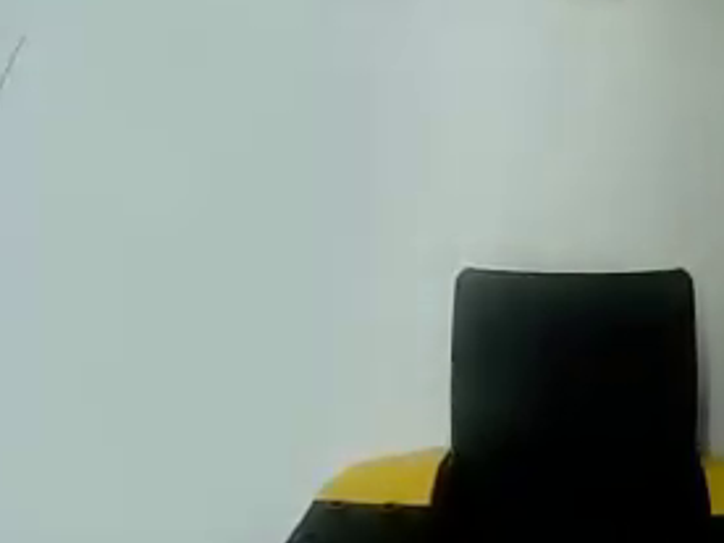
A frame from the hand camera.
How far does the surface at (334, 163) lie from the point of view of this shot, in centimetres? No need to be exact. 17 cm.
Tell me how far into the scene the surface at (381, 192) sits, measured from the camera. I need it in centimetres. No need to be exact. 16 cm.
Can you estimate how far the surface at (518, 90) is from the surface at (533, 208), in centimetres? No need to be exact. 4 cm.
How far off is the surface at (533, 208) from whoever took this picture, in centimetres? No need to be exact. 14 cm.
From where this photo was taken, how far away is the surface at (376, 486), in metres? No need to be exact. 0.10 m.
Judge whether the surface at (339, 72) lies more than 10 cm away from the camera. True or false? True.
